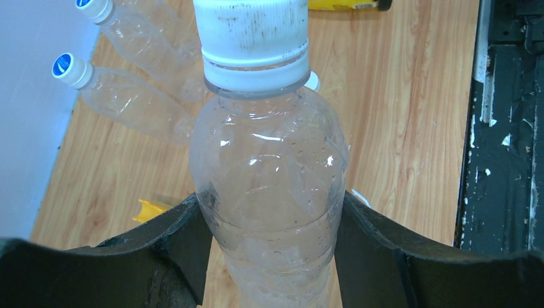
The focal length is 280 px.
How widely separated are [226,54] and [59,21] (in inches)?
27.23

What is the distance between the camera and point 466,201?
0.327m

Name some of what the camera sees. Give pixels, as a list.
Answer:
- slim clear bottle (269, 147)

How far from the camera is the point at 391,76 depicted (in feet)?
1.268

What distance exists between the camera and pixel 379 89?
0.388 m

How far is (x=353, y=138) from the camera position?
38.4cm

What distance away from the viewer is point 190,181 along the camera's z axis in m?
0.449

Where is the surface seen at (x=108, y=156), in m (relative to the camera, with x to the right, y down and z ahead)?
(-0.315, -0.001, 0.516)

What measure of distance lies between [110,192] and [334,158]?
516 millimetres

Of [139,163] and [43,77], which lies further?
[43,77]

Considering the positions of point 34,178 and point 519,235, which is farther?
point 34,178

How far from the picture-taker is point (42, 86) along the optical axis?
0.540m

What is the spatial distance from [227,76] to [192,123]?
0.409m

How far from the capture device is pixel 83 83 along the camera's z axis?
29.0cm

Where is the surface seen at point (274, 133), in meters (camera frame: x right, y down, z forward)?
(-0.001, -0.007, 0.082)

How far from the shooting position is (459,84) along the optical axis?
357 millimetres

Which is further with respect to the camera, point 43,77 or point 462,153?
point 43,77

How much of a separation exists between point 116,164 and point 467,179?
1.814 feet
